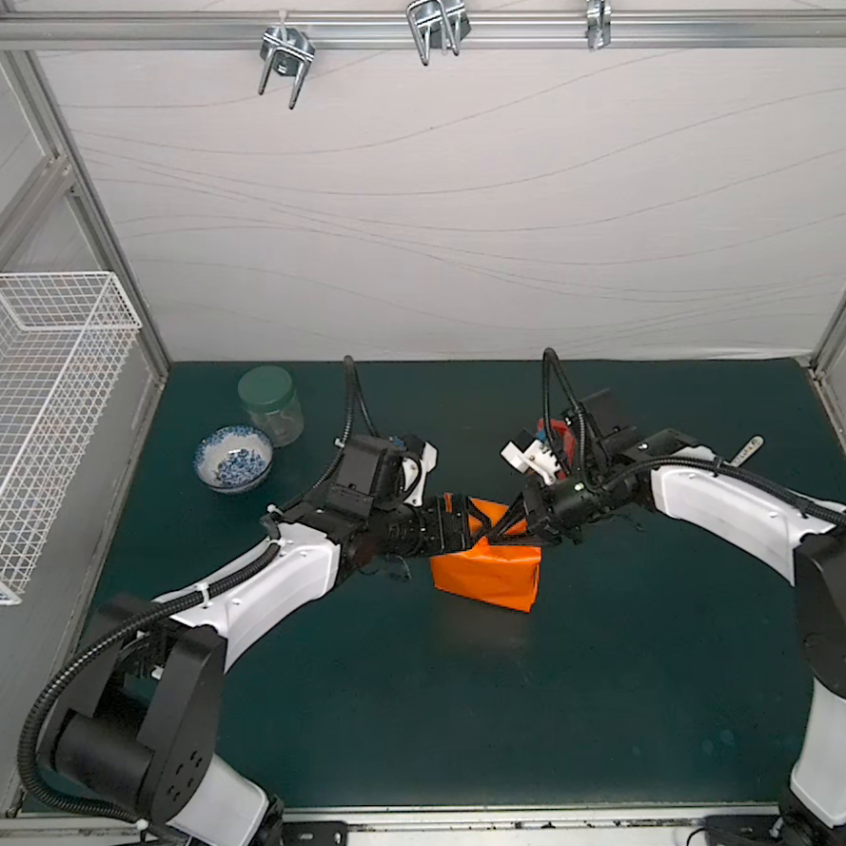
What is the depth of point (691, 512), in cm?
64.2
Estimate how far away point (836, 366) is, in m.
1.264
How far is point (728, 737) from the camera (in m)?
0.837
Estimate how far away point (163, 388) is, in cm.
122.3
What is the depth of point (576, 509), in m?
0.792
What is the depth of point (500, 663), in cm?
90.5
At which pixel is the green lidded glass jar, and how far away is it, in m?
(268, 394), 1.056 m
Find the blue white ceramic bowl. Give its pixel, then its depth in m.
(233, 459), 1.095 m
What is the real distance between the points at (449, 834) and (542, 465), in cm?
42.7
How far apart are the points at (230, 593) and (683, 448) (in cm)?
43.8
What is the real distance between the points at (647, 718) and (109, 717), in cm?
63.0
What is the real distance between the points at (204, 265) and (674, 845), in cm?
102.0
